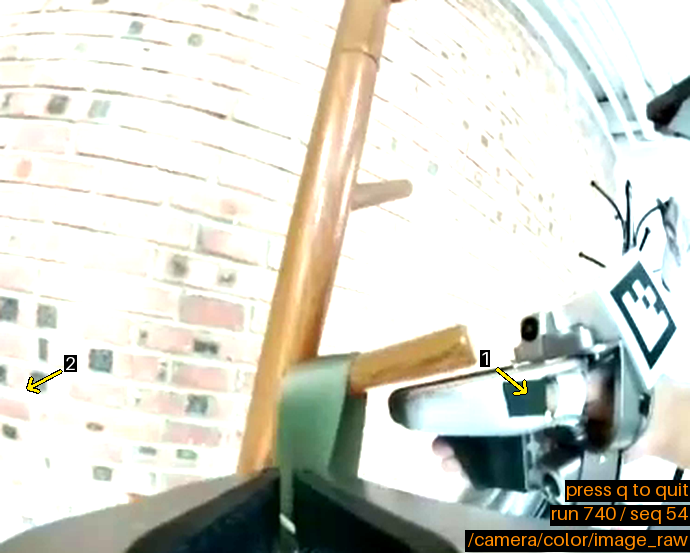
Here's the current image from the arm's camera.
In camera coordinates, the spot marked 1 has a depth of 13 centimetres.
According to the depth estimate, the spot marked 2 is 26 centimetres from the camera.
